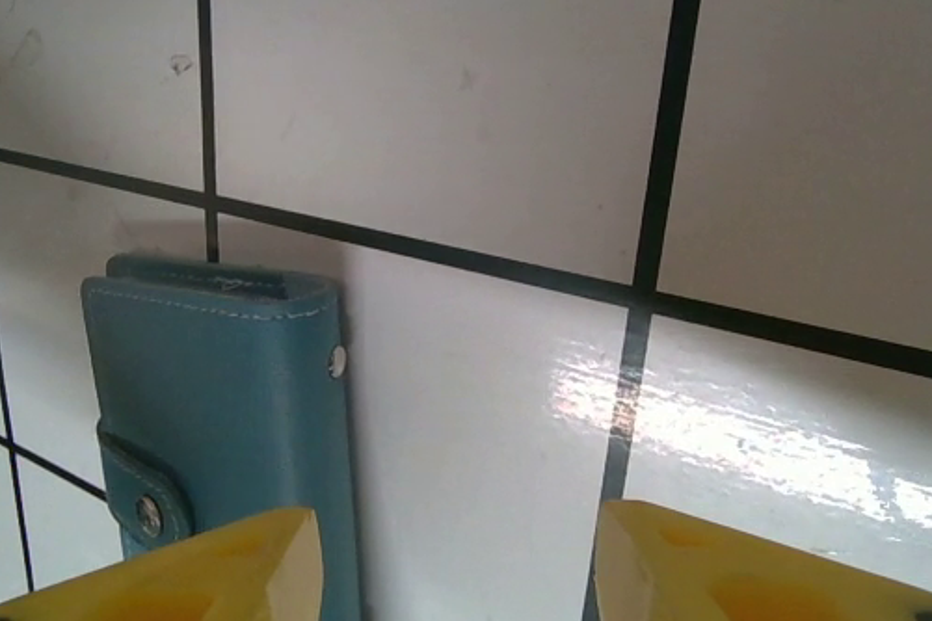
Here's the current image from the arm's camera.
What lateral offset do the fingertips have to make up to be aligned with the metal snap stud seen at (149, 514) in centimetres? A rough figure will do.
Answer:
7 cm left
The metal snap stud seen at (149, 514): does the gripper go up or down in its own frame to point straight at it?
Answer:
down
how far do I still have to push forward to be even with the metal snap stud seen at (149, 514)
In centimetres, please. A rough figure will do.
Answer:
6 cm
